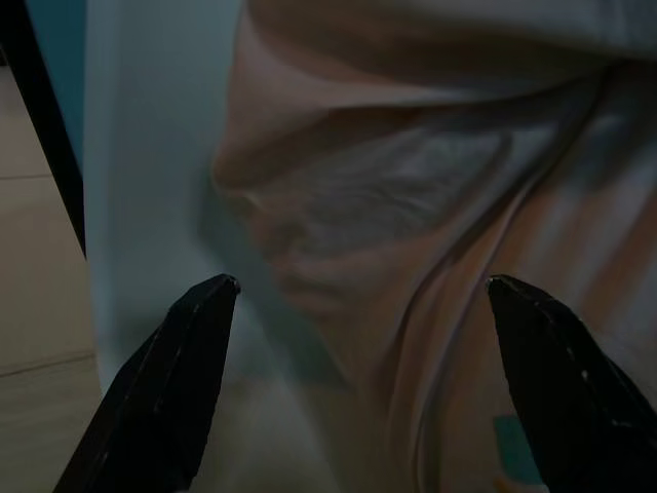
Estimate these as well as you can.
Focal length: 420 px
the spot at (443, 153) depth estimate (inches) = 5.2
real distance the spot at (315, 116) to the spot at (408, 263) (inches) = 2.4
depth of the spot at (216, 341) (inches) = 3.7
the spot at (408, 263) distance from viewpoint (inches) = 6.1
